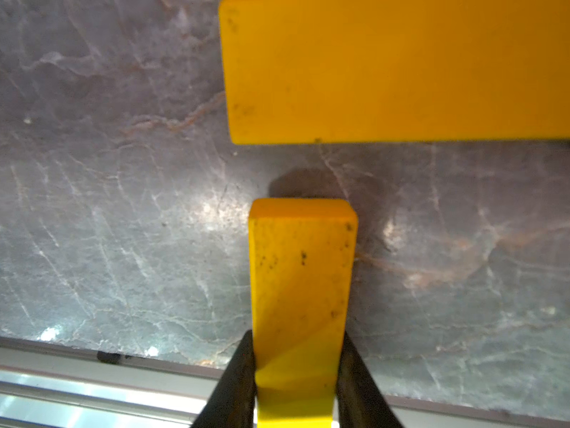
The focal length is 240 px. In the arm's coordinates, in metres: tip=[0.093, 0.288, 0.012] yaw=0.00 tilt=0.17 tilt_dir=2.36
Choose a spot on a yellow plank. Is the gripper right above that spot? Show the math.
Yellow plank: pixel (301, 266)
Going straight down, the gripper lands at: (294, 346)
Offset right in the image ≈ 0.003 m
Offset up in the image ≈ 0.041 m
Image right, in the arm's axes = (cos(yaw), sin(yaw)) = (cos(0.00), sin(0.00)) = (1.000, 0.000)
Image up, in the arm's axes = (-sin(yaw), cos(yaw)) = (0.000, 1.000)
Move = offset right × image right + offset up × image up = 0.003 × (1.000, 0.000) + 0.041 × (0.000, 1.000) = (0.003, 0.041) m
Target = tip + move = (0.093, 0.288) + (0.003, 0.041) = (0.096, 0.329) m
Length of the move = √(0.003² + 0.041²) = 0.041 m
Lined up (within 0.02 m)? 0.041 ≥ 0.02, so no
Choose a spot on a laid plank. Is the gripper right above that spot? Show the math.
Laid plank: pixel (425, 70)
Going straight down, the gripper lands at: (294, 346)
Offset right in the image ≈ 0.029 m
Offset up in the image ≈ 0.089 m
Image right, in the arm's axes = (cos(yaw), sin(yaw)) = (cos(0.00), sin(0.00)) = (1.000, 0.000)
Image up, in the arm's axes = (-sin(yaw), cos(yaw)) = (0.000, 1.000)
Move = offset right × image right + offset up × image up = 0.029 × (1.000, 0.000) + 0.089 × (0.000, 1.000) = (0.029, 0.089) m
Target = tip + move = (0.093, 0.288) + (0.029, 0.089) = (0.122, 0.377) m
Length of the move = √(0.029² + 0.089²) = 0.094 m
Lined up (within 0.02 m)? 0.094 ≥ 0.02, so no
